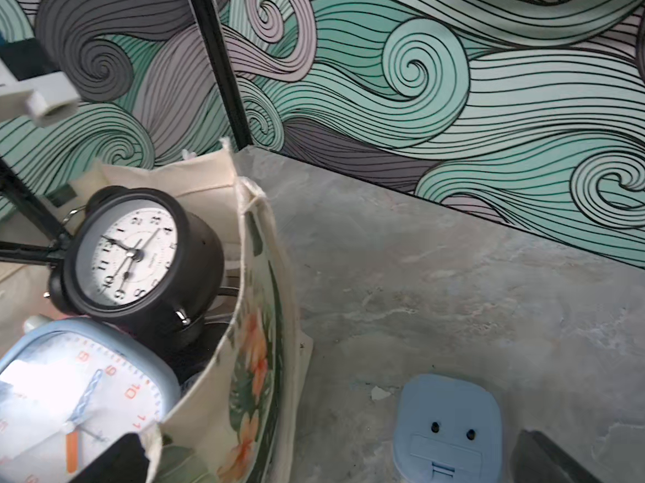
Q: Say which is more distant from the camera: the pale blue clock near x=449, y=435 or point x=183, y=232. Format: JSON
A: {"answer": "pale blue clock near x=449, y=435"}
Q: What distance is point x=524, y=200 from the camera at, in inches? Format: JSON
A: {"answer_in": 21.3}
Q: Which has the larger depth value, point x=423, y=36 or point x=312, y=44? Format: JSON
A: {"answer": "point x=312, y=44"}
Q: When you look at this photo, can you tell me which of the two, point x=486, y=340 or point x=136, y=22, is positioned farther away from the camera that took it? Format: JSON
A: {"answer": "point x=136, y=22"}
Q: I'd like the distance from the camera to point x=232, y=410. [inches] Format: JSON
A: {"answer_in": 7.1}
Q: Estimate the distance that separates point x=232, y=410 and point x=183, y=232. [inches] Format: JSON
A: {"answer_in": 4.6}
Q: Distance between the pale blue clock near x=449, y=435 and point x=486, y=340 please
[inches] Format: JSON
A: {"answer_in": 5.5}
